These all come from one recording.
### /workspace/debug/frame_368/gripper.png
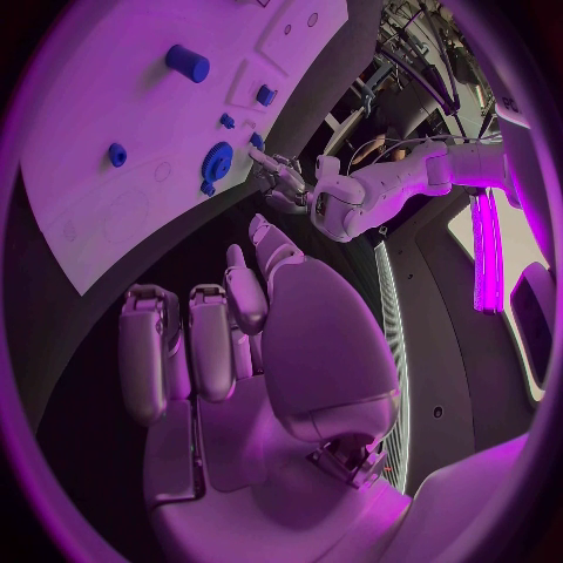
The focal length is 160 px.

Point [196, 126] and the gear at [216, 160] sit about 67 mm from each other.
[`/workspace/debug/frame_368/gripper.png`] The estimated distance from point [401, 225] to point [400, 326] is 1875 mm.
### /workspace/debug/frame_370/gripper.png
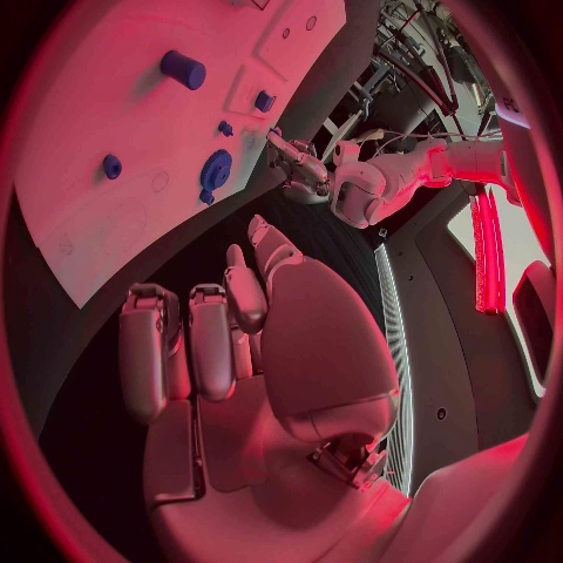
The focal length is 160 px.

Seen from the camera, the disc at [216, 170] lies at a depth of 208 mm.
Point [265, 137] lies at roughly 283 mm from the camera.
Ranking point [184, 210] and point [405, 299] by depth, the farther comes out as point [405, 299].
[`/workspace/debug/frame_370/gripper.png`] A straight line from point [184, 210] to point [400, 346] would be 1936 mm long.
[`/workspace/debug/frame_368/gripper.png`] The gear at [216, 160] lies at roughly 205 mm from the camera.
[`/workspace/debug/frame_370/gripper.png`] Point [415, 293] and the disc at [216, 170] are 2209 mm apart.
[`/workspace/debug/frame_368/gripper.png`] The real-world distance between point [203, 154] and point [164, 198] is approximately 75 mm.
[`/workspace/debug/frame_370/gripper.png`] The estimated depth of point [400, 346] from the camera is 1318 mm.
